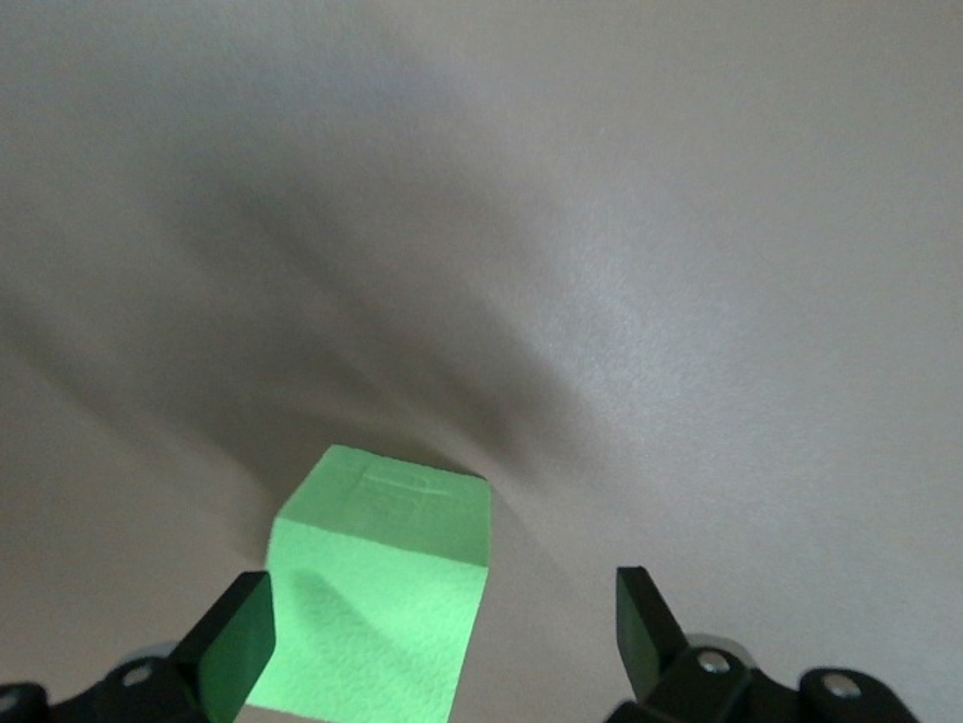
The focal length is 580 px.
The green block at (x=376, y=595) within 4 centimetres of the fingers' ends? yes
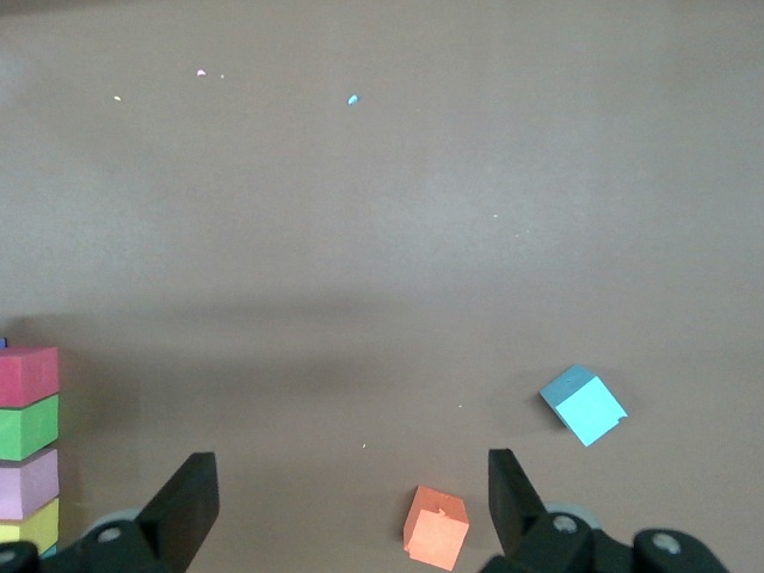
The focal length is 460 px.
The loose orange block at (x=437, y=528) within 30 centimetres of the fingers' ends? no
